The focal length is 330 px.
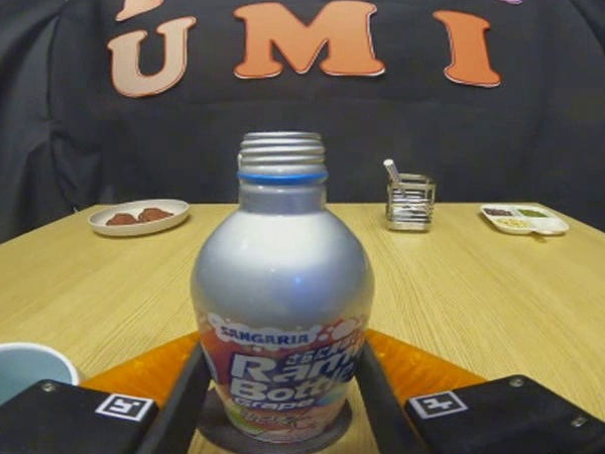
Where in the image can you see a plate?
(138, 218)

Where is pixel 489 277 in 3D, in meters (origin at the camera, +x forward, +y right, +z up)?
(0.363, 0.242, -0.077)

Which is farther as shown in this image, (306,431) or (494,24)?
(494,24)

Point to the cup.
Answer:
(7,376)

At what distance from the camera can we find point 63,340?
23.2 cm

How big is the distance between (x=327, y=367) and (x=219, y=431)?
105 mm

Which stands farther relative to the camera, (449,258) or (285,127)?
(285,127)

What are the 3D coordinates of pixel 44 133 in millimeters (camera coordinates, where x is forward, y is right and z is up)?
(738, -804, 332)

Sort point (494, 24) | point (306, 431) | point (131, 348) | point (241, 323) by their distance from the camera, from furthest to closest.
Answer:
point (494, 24)
point (131, 348)
point (306, 431)
point (241, 323)

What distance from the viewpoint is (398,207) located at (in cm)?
56.9

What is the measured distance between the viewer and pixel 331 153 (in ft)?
2.61

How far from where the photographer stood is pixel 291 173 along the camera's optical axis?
3.82 inches

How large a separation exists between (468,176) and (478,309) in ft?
1.93

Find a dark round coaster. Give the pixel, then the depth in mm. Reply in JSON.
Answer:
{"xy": [225, 433], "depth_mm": 147}

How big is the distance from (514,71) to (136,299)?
40.24 inches

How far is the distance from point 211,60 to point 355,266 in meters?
0.86

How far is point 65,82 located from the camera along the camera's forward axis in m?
0.73

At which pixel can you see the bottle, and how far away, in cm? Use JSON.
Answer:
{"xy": [281, 299], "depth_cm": 9.3}

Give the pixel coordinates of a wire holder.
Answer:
(410, 202)

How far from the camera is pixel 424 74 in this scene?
691mm

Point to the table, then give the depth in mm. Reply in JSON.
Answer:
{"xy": [526, 299], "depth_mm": 297}

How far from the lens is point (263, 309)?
0.09 m

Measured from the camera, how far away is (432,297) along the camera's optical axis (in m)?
0.33
